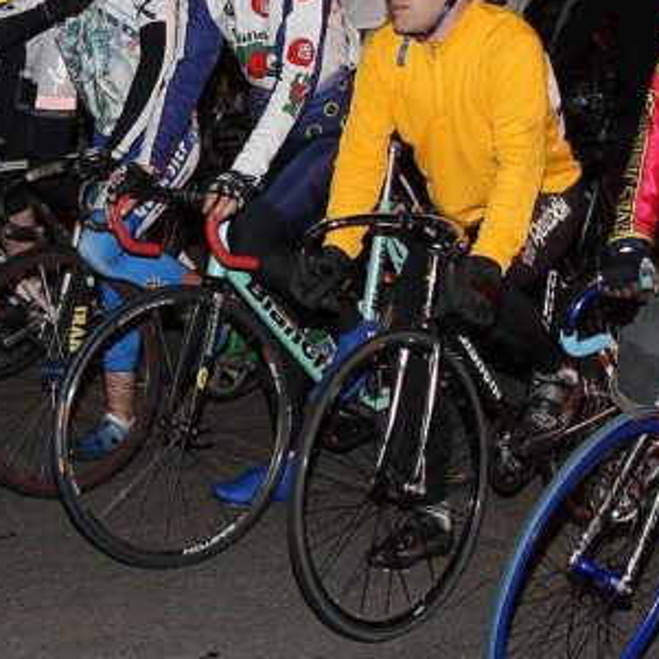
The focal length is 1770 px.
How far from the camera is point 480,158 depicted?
5.36m

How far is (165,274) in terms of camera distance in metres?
6.37

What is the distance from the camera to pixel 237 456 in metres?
6.61

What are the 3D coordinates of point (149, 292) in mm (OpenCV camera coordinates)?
(-549, -116, 5484)

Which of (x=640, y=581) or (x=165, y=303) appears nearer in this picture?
(x=640, y=581)

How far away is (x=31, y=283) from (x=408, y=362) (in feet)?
5.83

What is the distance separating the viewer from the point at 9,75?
703 cm

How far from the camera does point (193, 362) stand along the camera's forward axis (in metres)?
5.66

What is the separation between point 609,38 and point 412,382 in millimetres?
9955

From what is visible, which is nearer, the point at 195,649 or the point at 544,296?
the point at 195,649

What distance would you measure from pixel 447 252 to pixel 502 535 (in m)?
1.09

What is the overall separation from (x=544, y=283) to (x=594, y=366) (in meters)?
0.71

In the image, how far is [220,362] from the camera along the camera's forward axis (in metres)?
5.86

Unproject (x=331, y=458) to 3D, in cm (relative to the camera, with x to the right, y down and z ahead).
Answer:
(1, 42, 585)

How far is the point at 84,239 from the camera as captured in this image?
20.6ft

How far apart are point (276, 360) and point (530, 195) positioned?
1005 mm

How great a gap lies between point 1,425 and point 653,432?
3.19 meters

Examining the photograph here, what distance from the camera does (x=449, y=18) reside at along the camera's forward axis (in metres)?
5.24

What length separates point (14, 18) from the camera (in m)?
6.68

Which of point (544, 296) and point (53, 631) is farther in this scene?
point (544, 296)

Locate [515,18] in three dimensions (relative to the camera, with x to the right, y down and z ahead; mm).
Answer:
(561, -938, 5274)
